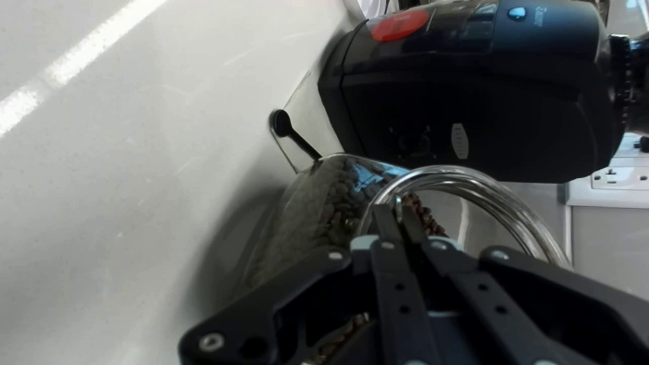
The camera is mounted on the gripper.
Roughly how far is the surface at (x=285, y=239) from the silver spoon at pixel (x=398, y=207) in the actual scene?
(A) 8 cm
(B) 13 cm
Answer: A
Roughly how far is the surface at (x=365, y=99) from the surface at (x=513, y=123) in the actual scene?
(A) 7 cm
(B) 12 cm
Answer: B
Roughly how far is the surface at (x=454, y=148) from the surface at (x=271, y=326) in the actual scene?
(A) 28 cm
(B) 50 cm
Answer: A
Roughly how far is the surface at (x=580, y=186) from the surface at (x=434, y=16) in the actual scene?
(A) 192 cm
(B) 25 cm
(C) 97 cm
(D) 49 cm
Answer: B
